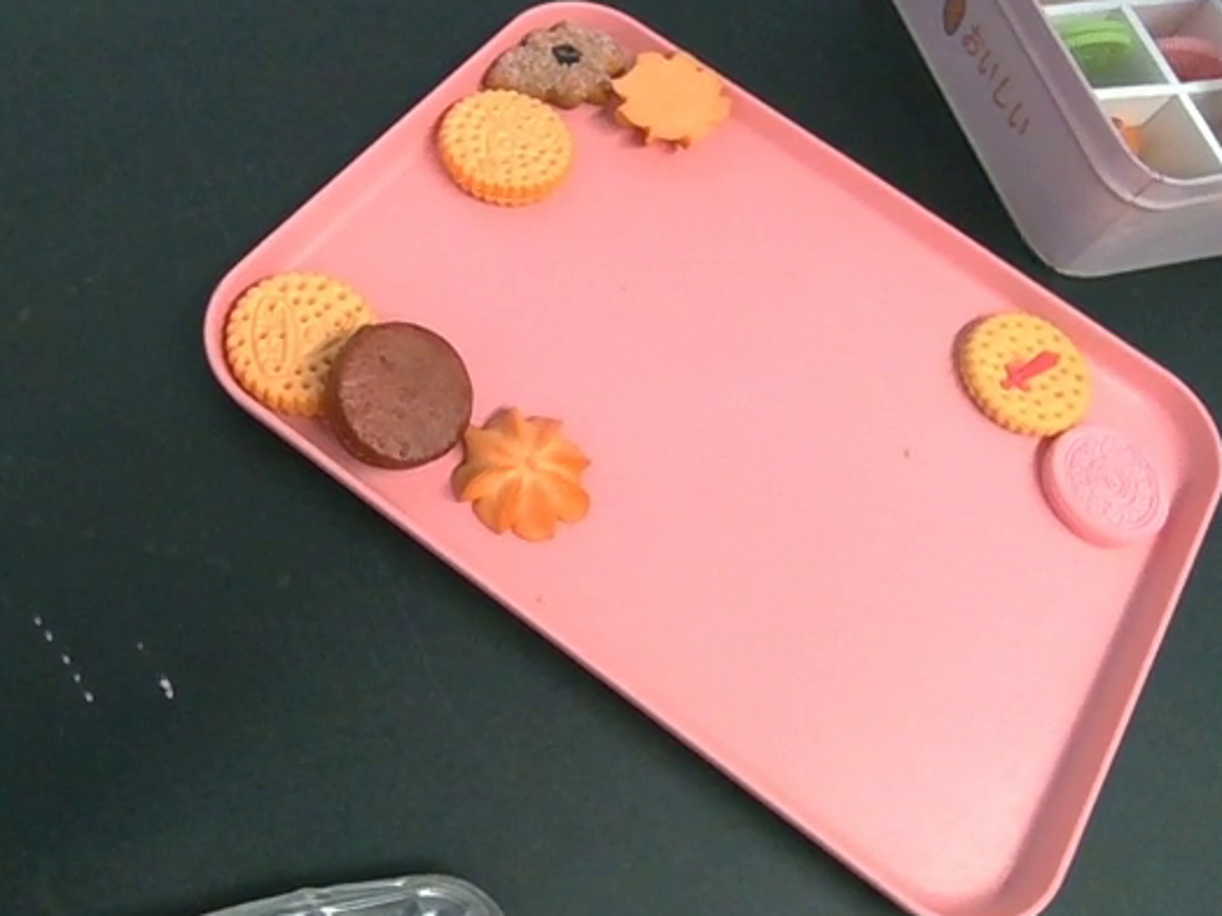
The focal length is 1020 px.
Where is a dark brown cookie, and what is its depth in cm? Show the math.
Pixel: (396, 389)
Edges: (325, 396), (470, 396)
Apparent span = 470 - 325 = 145 px
Physical span ≈ 4.3 cm
Distance = focal length * physical span / apparent span = 1020 * 4.3 / 145 = 30.2 cm
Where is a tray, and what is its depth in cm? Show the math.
Pixel: (823, 585)
Edges: (375, 142), (1129, 711)
Apparent span = sqrt((1129 - 375)^2 + (711 - 142)^2) = 945 px
Physical span ≈ 30.6 cm
Distance = focal length * physical span / apparent span = 1020 * 30.6 / 945 = 33.0 cm
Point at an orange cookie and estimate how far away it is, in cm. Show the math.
Pixel: (505, 136)
Edges: (440, 147), (573, 147)
Apparent span = 573 - 440 = 133 px
Physical span ≈ 4.8 cm
Distance = focal length * physical span / apparent span = 1020 * 4.8 / 133 = 36.8 cm
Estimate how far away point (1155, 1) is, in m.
0.39
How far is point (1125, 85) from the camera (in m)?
0.38
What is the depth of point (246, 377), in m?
0.31
